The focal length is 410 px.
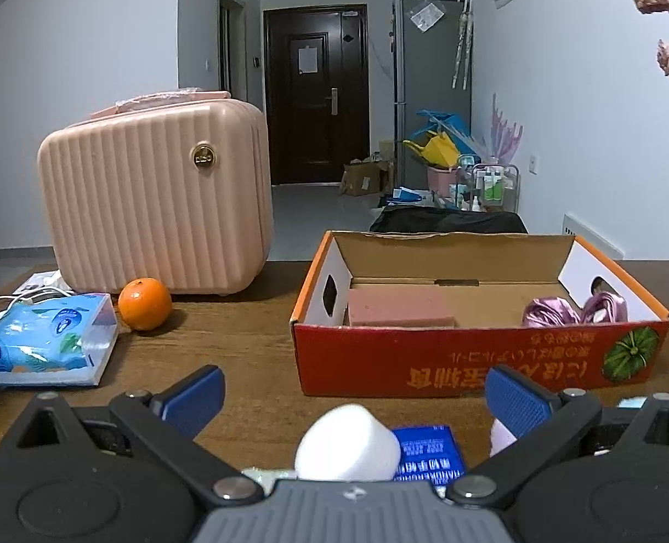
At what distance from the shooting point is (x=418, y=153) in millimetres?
2634

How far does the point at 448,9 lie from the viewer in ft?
7.929

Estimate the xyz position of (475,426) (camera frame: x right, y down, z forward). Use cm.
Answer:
(10.5, 11.7, 28.2)

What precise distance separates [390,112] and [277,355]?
4.489 meters

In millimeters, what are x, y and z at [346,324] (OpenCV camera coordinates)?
(12, 56, 432)

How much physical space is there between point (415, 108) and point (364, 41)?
194.8cm

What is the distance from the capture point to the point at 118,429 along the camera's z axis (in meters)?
0.084

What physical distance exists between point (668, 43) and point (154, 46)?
275.0cm

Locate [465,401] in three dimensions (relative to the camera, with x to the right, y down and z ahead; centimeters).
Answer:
(10.5, 10.6, 30.8)

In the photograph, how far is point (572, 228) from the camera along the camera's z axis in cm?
131.0

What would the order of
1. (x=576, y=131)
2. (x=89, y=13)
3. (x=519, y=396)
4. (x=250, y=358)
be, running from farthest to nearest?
(x=89, y=13) → (x=576, y=131) → (x=250, y=358) → (x=519, y=396)

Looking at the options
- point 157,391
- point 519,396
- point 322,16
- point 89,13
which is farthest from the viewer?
point 322,16

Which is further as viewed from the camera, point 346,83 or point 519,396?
point 346,83

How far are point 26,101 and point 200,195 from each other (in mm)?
3248

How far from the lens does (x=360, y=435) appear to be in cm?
21.9

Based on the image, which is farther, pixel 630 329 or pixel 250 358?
pixel 250 358

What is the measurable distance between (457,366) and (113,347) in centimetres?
34.5

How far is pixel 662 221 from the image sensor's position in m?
0.799

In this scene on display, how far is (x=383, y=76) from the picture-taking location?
4.230 m

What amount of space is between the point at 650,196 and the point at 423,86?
216.0 cm

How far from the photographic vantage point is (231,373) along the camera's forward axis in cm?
36.0

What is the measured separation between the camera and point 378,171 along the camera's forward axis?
4.113 metres
